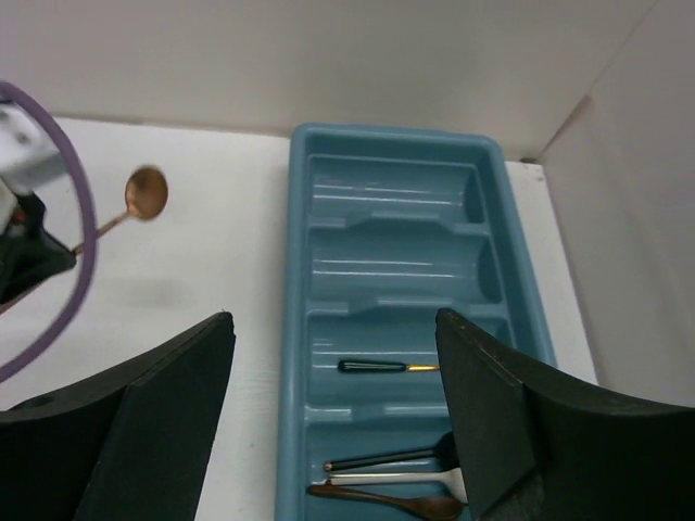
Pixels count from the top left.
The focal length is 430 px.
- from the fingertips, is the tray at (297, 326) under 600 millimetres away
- yes
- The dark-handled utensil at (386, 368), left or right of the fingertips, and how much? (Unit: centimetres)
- 5.0 centimetres right
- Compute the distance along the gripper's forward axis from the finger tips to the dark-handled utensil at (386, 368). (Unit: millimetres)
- about 155 millimetres
